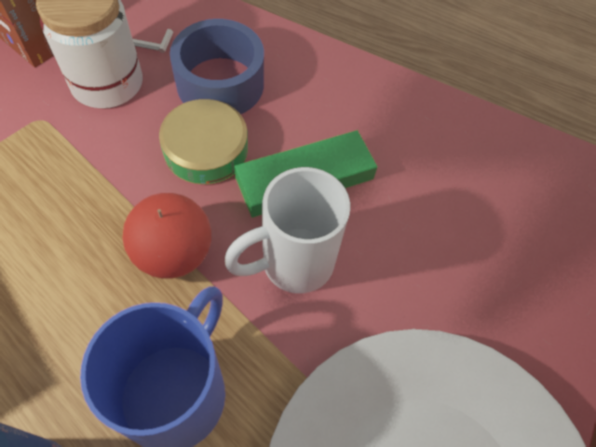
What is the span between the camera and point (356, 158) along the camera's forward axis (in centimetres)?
54.4

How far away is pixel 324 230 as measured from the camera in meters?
0.508

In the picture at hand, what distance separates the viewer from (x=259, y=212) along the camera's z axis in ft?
1.739

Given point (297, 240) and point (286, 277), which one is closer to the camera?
point (297, 240)

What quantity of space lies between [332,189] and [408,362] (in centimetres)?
15.8

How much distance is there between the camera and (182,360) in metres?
0.463

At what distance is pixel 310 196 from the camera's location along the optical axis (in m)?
0.472

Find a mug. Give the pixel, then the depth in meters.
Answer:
(156, 372), 0.457 meters

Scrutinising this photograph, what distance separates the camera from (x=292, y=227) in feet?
1.718

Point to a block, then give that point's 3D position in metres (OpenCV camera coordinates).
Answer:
(320, 155), at (0.022, -0.067, 0.543)

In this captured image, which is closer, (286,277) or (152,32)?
(286,277)

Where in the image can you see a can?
(204, 141)

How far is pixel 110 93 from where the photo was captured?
56.3 cm

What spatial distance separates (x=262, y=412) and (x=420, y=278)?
187mm

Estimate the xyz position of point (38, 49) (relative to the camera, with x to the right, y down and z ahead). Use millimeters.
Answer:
(-278, -186, 594)

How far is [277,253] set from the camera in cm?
44.3

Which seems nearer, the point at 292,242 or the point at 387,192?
the point at 292,242

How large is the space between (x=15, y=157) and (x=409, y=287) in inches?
15.97

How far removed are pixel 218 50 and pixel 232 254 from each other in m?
0.288

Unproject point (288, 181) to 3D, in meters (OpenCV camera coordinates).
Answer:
(-0.008, -0.034, 0.445)
